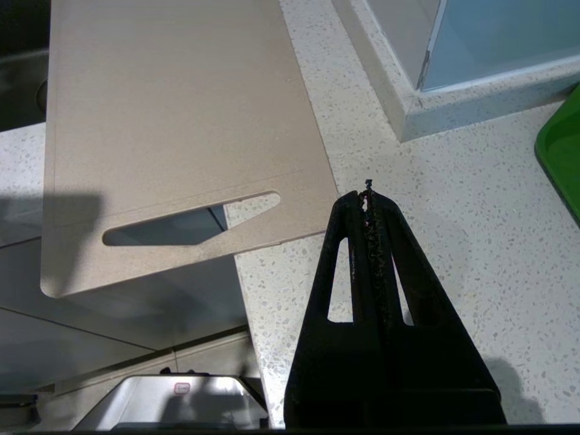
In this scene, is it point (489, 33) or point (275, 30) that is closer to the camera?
point (489, 33)

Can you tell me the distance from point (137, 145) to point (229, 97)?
95mm

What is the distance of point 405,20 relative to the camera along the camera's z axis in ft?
0.993

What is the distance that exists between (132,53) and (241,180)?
0.646 feet

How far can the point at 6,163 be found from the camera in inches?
15.20

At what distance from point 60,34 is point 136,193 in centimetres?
22.3

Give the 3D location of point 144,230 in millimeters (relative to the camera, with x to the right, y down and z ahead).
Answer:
(-119, 11, 332)

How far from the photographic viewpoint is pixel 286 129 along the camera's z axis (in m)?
0.359

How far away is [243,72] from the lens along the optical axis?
39.2cm

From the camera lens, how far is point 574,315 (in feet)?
0.892

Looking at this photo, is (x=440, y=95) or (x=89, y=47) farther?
(x=89, y=47)

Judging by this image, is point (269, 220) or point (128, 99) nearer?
point (269, 220)

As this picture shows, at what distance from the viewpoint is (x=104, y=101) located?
389 mm

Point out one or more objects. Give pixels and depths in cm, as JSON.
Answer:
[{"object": "board", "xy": [180, 121], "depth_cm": 37.1}]

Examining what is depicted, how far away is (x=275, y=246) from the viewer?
1.032 ft

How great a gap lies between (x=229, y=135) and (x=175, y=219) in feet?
0.296

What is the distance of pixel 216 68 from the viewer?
0.397 meters

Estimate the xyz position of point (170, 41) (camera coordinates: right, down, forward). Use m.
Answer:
(-0.125, -0.183, 0.418)
